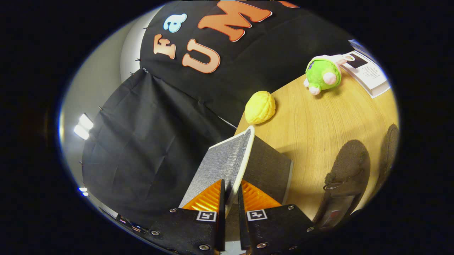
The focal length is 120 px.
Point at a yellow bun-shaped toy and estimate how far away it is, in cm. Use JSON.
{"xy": [260, 105], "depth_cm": 43.9}
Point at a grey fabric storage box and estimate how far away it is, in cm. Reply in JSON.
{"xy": [242, 158], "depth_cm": 14.8}
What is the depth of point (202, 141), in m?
0.953
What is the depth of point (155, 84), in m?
0.923
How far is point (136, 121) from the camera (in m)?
0.797
